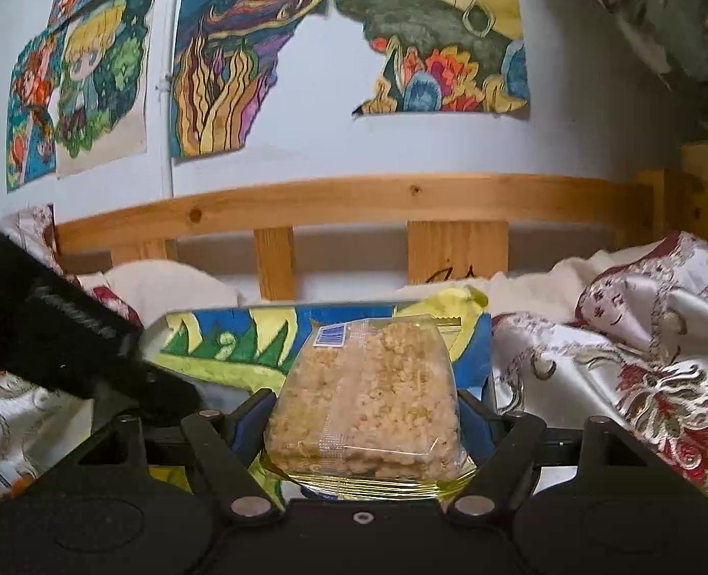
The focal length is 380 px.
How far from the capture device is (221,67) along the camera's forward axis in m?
0.480

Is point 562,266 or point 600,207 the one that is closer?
point 562,266

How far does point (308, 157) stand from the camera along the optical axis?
19.60 inches

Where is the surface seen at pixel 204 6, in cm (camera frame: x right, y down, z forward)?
(-24.1, -45.5, 45.5)

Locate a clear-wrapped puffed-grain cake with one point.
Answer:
(364,401)

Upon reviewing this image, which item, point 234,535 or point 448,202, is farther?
point 448,202

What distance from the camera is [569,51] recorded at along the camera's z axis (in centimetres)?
39.4

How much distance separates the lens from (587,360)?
0.217 meters

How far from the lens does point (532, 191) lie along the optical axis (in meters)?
0.394

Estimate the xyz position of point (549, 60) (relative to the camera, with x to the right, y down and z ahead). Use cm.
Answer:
(26.4, -31.5, 40.5)

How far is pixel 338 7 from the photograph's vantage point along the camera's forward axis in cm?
43.4

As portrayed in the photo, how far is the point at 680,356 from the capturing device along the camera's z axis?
0.590 feet

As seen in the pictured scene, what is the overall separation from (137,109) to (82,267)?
28.0cm

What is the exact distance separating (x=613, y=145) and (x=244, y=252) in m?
0.532

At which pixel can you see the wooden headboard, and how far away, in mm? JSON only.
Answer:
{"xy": [359, 202], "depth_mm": 431}

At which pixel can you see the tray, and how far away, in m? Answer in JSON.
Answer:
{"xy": [484, 355], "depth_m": 0.250}

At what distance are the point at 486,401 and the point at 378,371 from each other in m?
0.112

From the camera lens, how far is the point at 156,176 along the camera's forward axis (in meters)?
0.538

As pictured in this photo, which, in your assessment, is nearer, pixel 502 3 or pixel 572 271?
pixel 572 271

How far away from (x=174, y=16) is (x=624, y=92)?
2.321 feet
